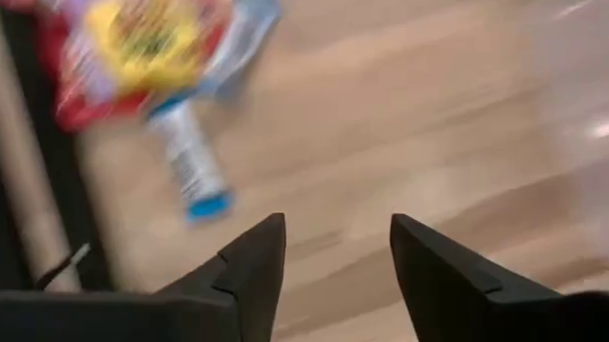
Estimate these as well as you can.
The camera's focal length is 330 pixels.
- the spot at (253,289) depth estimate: 7 centimetres
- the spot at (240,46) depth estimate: 25 centimetres
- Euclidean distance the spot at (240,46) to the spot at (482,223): 23 centimetres
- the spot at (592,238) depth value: 26 centimetres
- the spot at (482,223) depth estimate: 25 centimetres
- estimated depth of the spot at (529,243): 25 centimetres
